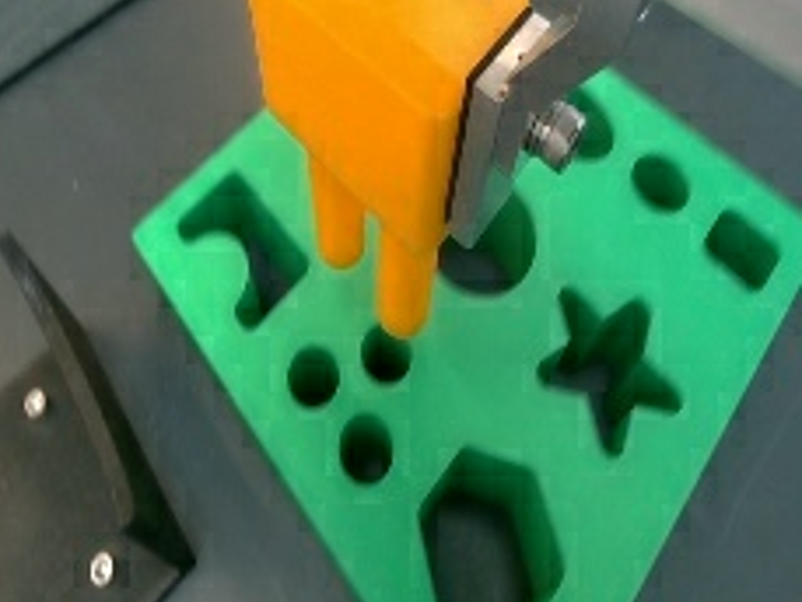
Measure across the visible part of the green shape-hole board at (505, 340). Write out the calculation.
True span ≈ 24.5 cm
Edge pixels: (284, 482), (756, 180)
Span in pixels = √((756 - 284)² + (482 - 180)²) = 560 px
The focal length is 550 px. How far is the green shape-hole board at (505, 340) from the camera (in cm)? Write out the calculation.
Depth = focal length · true span / span in pixels = 550 · 24.5 / 560 = 24.1 cm
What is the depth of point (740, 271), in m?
0.265
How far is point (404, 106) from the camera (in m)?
0.113
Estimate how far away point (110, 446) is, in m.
0.215
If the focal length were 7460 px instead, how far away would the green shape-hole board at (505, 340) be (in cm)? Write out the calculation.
Depth = focal length · true span / span in pixels = 7460 · 24.5 / 560 = 326.4 cm
